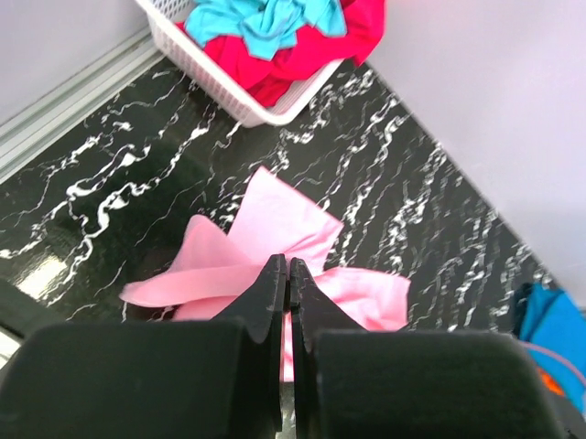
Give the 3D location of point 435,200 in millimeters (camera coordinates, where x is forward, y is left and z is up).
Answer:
(770, -305, 48)

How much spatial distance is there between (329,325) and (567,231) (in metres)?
0.962

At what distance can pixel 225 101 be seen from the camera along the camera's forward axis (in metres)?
0.526

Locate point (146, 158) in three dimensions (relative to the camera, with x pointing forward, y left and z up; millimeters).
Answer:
(487, 203, 88)

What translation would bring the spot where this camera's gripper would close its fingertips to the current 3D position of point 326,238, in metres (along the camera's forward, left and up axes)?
(0.458, -0.056, -0.007)

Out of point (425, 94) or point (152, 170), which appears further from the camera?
point (425, 94)

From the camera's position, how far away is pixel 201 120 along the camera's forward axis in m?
0.540

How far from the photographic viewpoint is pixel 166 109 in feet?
1.692

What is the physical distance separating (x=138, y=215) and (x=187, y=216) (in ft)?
0.208

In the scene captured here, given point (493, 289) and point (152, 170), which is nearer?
point (152, 170)

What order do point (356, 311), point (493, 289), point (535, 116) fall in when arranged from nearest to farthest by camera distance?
1. point (356, 311)
2. point (535, 116)
3. point (493, 289)

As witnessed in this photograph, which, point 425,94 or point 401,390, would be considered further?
point 425,94

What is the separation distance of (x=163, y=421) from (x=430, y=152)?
33.33 inches

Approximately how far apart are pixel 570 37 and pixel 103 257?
74.4cm

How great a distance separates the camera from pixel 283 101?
559 mm

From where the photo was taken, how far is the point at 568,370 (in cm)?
81.6

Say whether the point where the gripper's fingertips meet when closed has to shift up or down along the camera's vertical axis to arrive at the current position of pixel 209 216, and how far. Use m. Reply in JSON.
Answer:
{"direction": "up", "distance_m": 0.029}

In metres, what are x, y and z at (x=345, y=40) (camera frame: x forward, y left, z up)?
(0.570, -0.082, 0.293)

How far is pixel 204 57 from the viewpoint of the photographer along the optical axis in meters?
0.447

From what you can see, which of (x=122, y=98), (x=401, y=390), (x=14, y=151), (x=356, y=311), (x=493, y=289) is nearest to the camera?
(x=401, y=390)

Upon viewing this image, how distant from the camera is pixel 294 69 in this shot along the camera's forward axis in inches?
21.67

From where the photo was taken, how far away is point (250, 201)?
0.552m

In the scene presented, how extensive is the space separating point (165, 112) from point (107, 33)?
0.126 metres

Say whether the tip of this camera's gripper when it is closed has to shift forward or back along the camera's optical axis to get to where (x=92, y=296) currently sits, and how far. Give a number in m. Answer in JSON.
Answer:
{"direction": "forward", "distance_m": 0.274}

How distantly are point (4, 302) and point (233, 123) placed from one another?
0.374 metres

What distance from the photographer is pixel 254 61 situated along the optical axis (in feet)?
1.753

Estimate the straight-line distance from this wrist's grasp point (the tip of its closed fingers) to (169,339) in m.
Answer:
0.116
